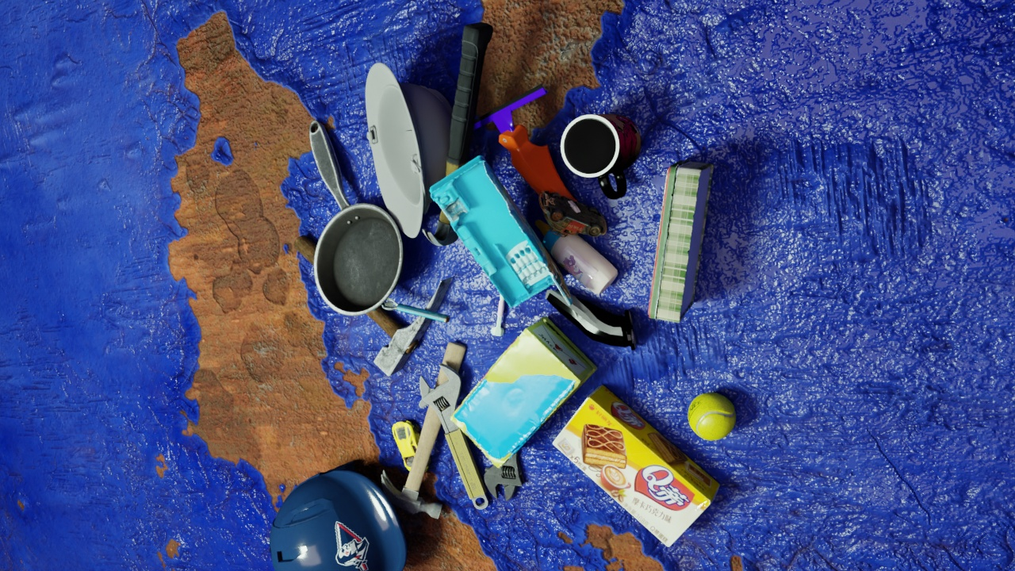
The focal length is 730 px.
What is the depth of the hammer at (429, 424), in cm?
126.3
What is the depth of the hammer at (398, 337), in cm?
127.4
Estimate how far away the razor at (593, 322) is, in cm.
108.7
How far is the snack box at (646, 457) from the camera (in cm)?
109.7
